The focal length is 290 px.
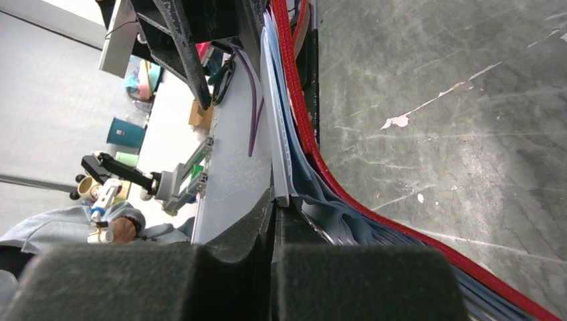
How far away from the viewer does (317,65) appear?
1.517ft

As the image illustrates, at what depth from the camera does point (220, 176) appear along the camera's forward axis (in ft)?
2.399

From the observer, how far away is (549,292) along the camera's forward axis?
159mm

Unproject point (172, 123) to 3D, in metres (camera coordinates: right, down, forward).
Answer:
(-1.133, -0.347, 2.814)

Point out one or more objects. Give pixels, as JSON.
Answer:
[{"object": "credit card", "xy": [281, 154]}]

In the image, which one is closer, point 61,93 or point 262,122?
point 262,122

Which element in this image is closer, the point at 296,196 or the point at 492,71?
the point at 296,196

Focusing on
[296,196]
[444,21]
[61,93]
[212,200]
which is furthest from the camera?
[61,93]

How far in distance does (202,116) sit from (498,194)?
2.822m

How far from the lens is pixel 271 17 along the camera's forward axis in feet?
0.431

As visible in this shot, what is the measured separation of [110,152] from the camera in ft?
8.439

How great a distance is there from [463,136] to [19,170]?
9.787 feet

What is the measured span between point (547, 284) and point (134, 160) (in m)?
2.786

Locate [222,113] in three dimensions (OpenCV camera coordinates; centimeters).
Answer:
(-20.4, -14.1, 89.1)

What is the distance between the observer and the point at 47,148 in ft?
7.710

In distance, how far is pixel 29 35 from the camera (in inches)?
99.87

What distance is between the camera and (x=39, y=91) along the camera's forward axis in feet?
7.959

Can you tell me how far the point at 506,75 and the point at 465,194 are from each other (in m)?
0.092
